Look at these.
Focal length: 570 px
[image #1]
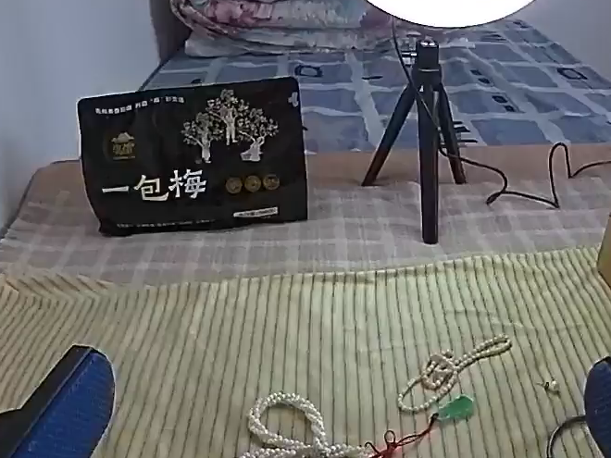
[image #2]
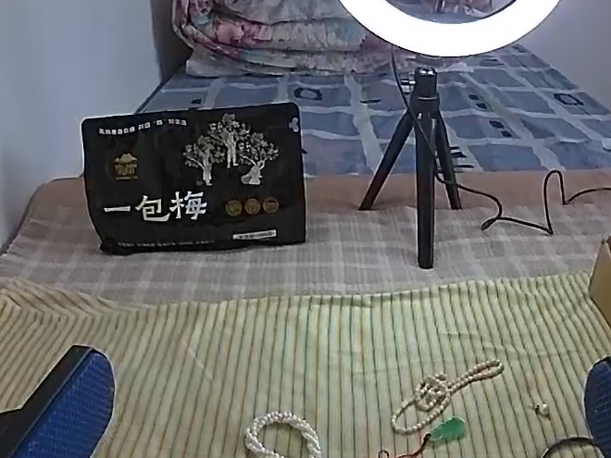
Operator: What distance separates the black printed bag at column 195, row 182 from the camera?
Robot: 58.9 centimeters
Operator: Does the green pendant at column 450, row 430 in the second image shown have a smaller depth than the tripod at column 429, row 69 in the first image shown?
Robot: Yep
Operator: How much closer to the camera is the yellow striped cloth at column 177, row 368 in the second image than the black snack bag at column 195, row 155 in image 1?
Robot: 14.0 centimeters
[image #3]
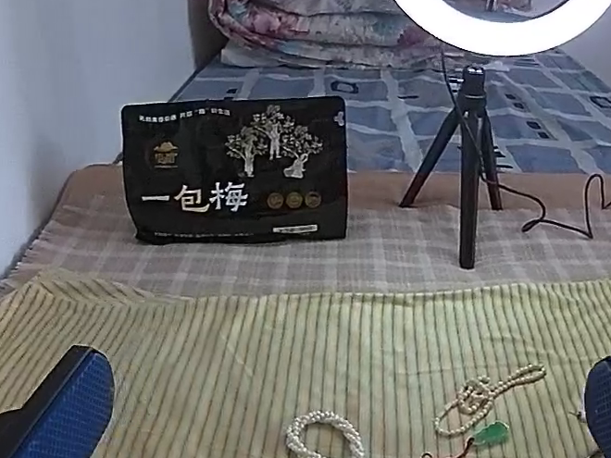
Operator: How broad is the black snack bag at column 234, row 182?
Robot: 15.1 centimeters
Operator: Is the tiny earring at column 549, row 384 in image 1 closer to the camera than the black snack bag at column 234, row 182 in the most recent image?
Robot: Yep
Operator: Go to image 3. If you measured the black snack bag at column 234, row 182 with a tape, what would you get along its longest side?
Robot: 23.8 centimeters
